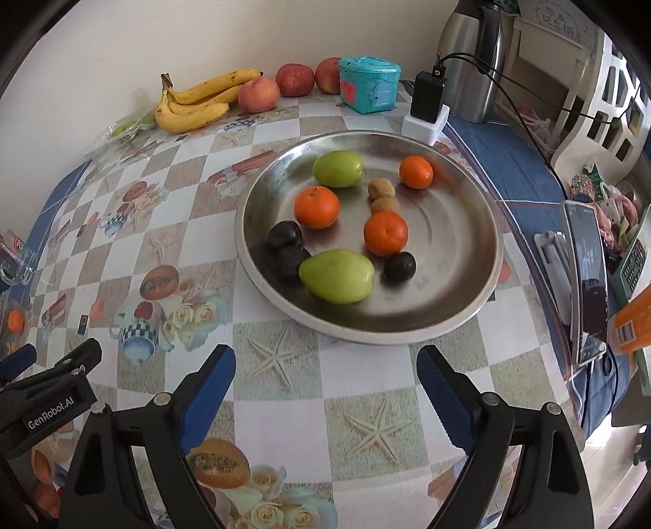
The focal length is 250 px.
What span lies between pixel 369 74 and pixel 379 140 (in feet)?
0.43

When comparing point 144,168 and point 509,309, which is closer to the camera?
point 509,309

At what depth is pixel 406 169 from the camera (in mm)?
228

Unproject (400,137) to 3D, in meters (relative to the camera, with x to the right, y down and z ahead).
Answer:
(0.087, -0.161, 0.240)

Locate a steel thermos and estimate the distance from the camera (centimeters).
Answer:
(465,87), 28.6 centimeters

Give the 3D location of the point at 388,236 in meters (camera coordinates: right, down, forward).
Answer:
(0.049, -0.033, 0.184)

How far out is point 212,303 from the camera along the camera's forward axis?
19.7cm

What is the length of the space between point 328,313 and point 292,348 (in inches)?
1.47

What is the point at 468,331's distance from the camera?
174 millimetres

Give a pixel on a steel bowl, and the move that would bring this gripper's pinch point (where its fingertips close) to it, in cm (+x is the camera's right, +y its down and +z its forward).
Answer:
[468, 292], offset (11.0, -2.7, 4.0)

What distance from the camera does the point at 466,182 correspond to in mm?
211

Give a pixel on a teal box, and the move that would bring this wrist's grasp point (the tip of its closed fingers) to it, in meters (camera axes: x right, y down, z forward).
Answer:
[368, 84], offset (0.063, -0.319, 0.145)

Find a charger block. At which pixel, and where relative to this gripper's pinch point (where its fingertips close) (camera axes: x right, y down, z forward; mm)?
[426,109], offset (132, -259, 121)

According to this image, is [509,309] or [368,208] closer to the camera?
[509,309]

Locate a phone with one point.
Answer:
(586, 281)

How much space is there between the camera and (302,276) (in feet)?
0.59

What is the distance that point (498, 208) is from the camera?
0.23 meters

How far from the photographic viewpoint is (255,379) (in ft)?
0.55

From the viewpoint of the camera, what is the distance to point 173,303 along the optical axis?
0.20 metres

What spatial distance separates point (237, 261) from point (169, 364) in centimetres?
11.1

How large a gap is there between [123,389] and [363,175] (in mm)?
317

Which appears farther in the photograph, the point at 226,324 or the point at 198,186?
the point at 198,186
